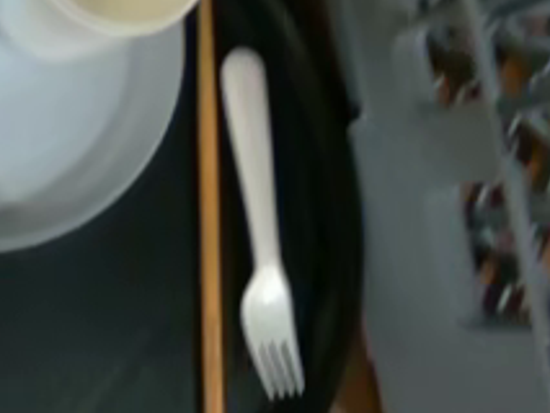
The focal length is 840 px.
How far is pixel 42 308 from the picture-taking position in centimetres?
34.9

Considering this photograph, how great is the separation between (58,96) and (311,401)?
0.181 metres

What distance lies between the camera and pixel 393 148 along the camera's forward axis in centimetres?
39.9

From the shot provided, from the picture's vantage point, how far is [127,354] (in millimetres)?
368

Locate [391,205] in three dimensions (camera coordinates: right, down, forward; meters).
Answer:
(0.051, -0.001, 0.406)

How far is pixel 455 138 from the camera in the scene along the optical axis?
370 millimetres

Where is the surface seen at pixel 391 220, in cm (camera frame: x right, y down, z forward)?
(5.2, 0.6, 40.8)

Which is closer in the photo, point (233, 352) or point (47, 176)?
point (47, 176)

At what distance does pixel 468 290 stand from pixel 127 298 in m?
0.148

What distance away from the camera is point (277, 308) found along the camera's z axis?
15.74 inches

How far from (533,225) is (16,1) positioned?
0.313 meters

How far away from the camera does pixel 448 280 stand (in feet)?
1.275

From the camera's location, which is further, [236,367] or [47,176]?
[236,367]

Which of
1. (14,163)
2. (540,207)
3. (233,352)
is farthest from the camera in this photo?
(540,207)

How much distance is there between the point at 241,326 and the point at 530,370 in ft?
0.400

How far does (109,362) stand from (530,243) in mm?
180

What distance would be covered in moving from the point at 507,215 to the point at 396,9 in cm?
10.2

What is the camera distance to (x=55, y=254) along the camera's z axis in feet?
1.164

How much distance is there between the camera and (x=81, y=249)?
36.1cm

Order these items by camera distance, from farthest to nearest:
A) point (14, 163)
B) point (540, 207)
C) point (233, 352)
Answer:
point (540, 207) > point (233, 352) > point (14, 163)

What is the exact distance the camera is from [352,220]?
0.419 meters

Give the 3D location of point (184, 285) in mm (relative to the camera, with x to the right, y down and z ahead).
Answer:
(-43, 36, 385)
